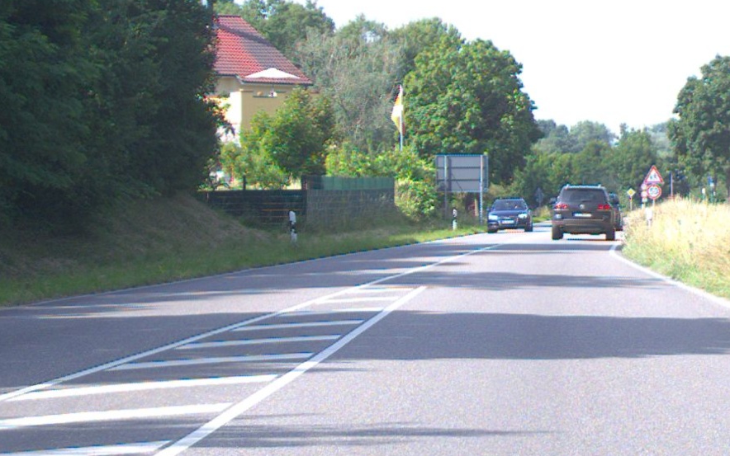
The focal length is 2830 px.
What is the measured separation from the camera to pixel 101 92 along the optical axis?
58.3 meters

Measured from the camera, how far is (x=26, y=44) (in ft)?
163

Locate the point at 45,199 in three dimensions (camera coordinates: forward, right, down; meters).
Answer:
(57.33, -6.43, -0.57)

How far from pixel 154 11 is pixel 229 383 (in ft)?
153

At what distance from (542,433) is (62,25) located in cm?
3609

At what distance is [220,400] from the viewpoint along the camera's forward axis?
809 inches

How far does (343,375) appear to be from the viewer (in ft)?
76.0

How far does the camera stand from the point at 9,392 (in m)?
21.4

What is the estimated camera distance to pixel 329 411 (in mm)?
19646

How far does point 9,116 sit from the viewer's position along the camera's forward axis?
2000 inches

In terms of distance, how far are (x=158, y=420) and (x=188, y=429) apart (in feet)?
2.48

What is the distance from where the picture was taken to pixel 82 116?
2040 inches

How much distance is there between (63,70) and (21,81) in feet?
2.81

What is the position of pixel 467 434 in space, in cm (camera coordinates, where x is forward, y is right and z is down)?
(1770, 64, 128)

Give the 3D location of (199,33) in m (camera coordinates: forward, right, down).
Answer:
(72.44, -4.23, -4.93)

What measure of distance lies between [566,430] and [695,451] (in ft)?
4.79

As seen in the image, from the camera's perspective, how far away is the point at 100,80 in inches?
2033
